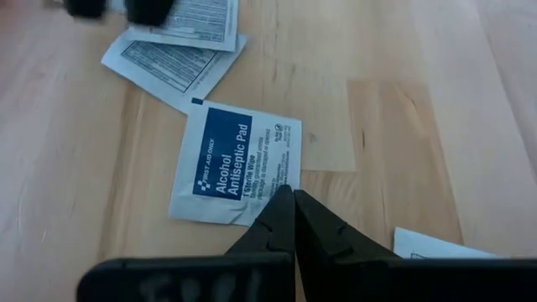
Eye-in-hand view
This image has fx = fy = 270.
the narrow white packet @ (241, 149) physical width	5 cm.
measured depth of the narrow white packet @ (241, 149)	12 cm.
